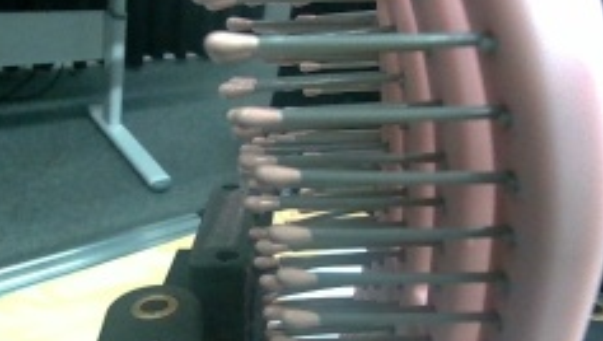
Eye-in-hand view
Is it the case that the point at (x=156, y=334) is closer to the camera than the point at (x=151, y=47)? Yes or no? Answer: yes
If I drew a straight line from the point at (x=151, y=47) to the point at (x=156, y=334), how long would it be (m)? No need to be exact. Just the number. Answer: 2.3
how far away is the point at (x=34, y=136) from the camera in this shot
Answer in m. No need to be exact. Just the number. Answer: 1.7
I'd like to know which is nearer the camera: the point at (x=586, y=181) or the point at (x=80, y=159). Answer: point at (x=586, y=181)
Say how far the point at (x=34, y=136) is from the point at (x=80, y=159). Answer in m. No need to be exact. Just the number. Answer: 0.2
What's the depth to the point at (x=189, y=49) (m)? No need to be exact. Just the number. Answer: 2.4
